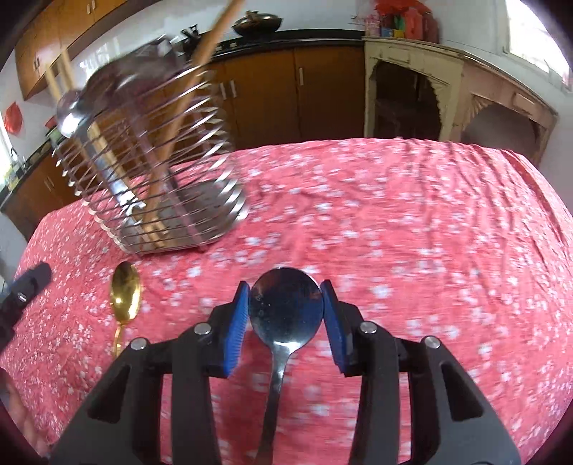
Is the camera closer to the point at x=265, y=238 than to the point at x=390, y=57? Write 1 for yes and 0 for no.
=> 1
What's the z-distance of the point at x=135, y=317 from the camera? Give it in centimeters. Digits only.
=> 13.4
From where this photo was taken, how far away is the point at x=280, y=281? Give it in centimeters. Digits only.
=> 10.7
What's the distance from my viewpoint to the point at x=347, y=114? Give it in centimeters. Digits only.
=> 116.4
is the point at x=388, y=157 behind the point at x=115, y=261 depth-wise
Write 1 for yes and 0 for no.
=> 1
